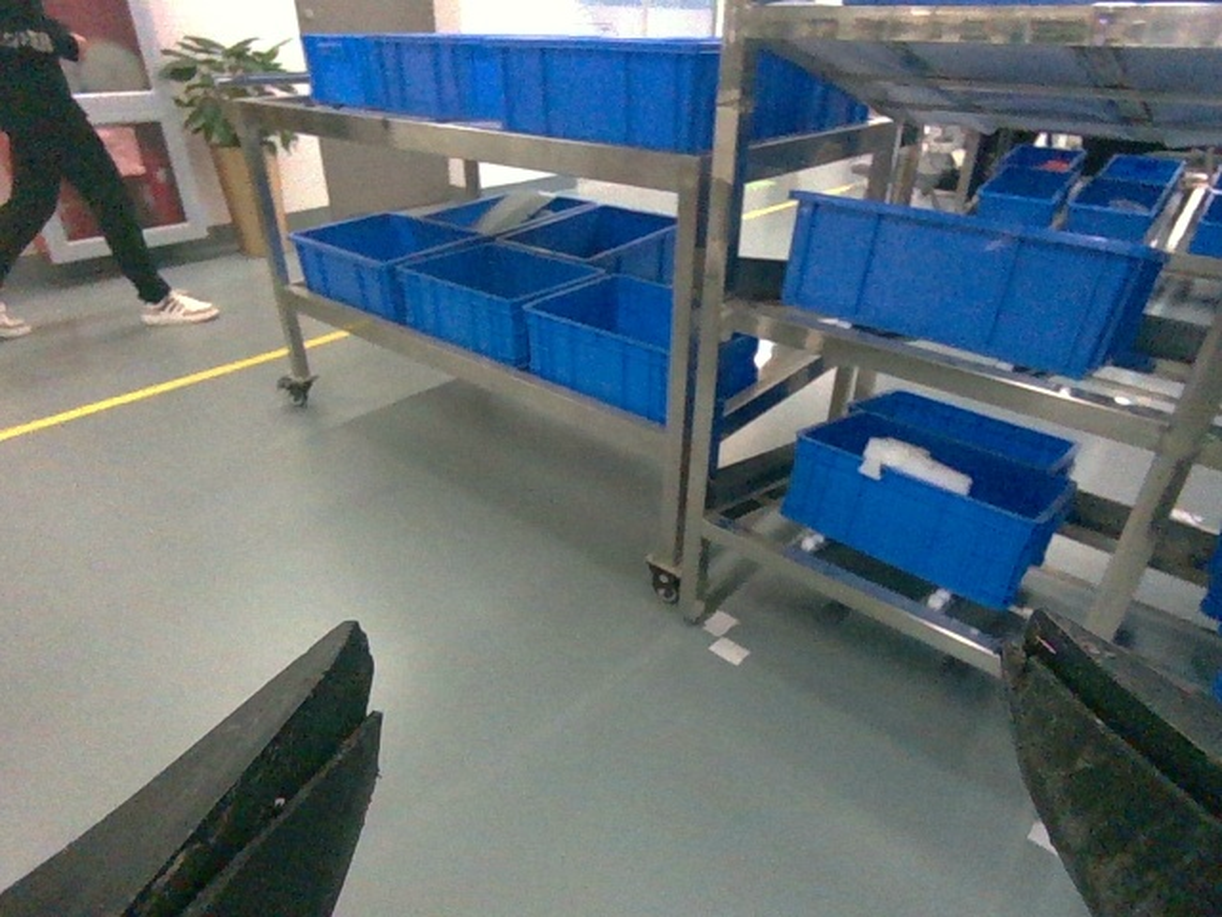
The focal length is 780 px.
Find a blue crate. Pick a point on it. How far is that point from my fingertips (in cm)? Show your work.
Where the fingertips would meet: at (695, 650), depth ~ 10.0 cm
Blue crate: at (974, 545), depth ~ 122.8 cm
Forward = object depth - fingertip depth = 122.8 - 10.0 = 112.8 cm
Right of the fingertips ~ 54.3 cm
Down from the fingertips ~ 8.9 cm
Distance = sqrt(forward**2 + right**2 + down**2) = sqrt(112.8**2 + 54.3**2 + 8.9**2) = 125.5 cm
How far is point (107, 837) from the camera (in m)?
0.066
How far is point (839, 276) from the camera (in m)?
1.145
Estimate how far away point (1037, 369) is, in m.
1.003
